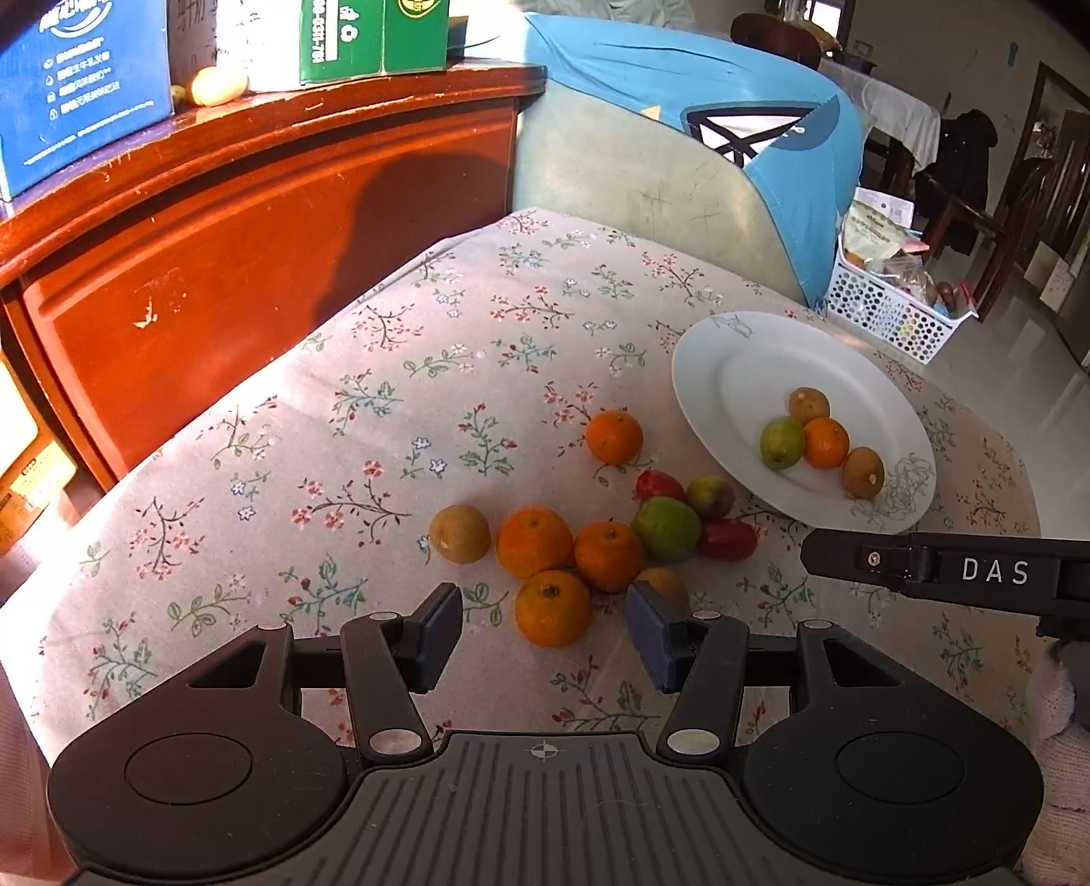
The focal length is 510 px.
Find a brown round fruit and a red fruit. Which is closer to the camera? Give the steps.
Brown round fruit: pixel (864, 471), depth ~ 25.7 cm
Red fruit: pixel (724, 540), depth ~ 23.2 cm
Compare the depths: 23.2 < 25.7
Answer: red fruit
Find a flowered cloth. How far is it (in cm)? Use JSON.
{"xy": [460, 382], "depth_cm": 30.9}
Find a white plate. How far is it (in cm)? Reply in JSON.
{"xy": [740, 364], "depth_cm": 33.7}
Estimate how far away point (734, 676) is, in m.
0.076
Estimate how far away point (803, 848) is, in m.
0.038
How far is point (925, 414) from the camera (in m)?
0.342
